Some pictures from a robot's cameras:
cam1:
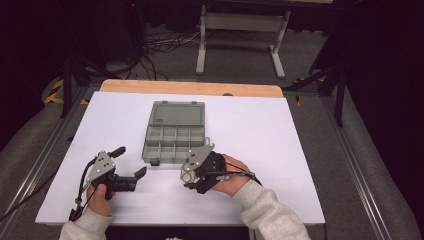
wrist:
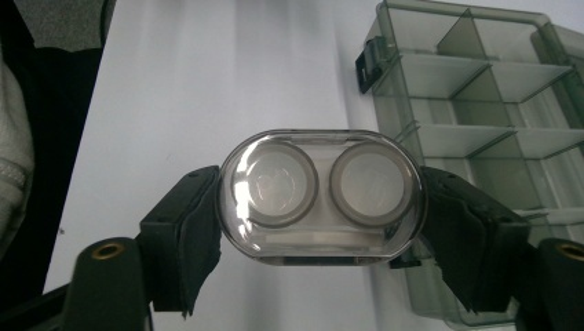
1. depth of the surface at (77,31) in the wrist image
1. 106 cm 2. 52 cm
1
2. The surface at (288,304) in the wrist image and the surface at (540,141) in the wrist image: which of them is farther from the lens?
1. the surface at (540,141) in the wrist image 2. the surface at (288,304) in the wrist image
1
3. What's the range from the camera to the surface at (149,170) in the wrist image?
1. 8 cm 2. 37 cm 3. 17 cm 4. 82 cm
3
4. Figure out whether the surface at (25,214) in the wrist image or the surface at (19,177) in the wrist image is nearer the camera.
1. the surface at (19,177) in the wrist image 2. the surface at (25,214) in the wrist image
1
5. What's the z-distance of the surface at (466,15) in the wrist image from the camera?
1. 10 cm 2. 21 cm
2
